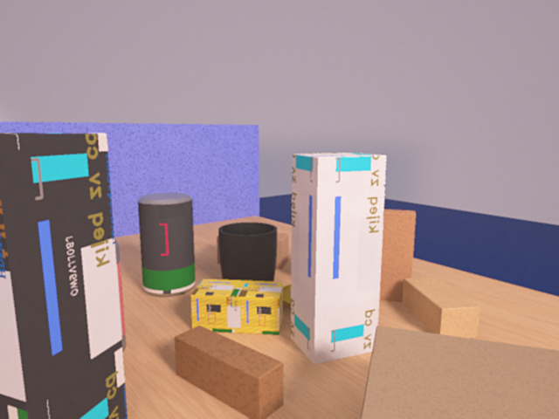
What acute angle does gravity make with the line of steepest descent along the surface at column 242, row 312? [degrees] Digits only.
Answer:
0
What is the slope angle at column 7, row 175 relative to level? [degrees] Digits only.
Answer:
90
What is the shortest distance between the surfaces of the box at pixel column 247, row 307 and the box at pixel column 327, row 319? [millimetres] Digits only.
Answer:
13
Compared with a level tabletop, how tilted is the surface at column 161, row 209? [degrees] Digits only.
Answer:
90
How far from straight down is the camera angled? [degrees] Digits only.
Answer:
79
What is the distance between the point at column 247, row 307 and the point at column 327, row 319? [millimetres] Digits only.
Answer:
91
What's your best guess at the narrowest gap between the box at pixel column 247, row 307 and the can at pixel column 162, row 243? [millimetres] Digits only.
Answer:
61
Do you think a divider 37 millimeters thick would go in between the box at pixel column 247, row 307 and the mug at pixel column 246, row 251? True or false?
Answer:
true
